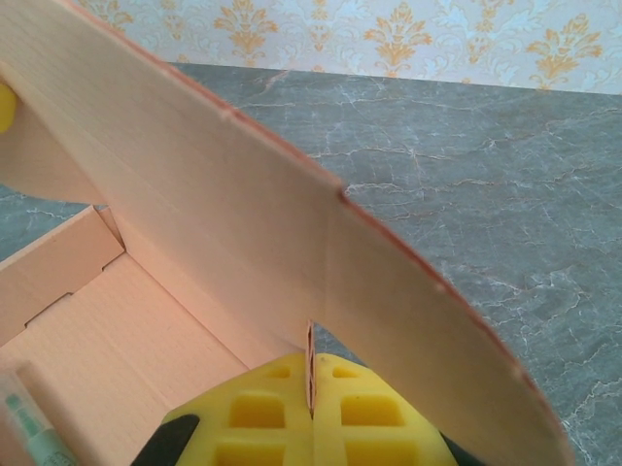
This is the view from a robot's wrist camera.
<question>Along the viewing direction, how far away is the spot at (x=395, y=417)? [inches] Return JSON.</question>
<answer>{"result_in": 2.7}</answer>
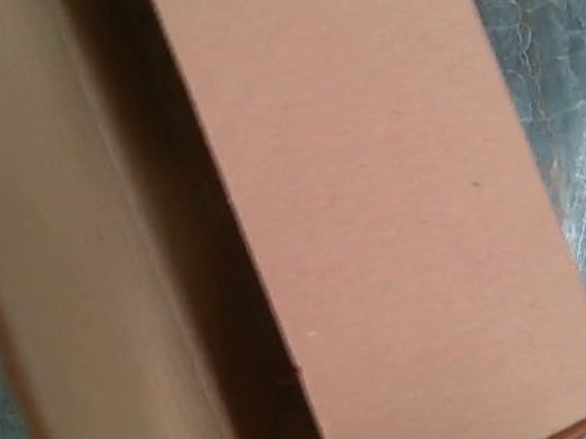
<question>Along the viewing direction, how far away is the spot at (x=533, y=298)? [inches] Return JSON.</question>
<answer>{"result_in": 2.4}</answer>
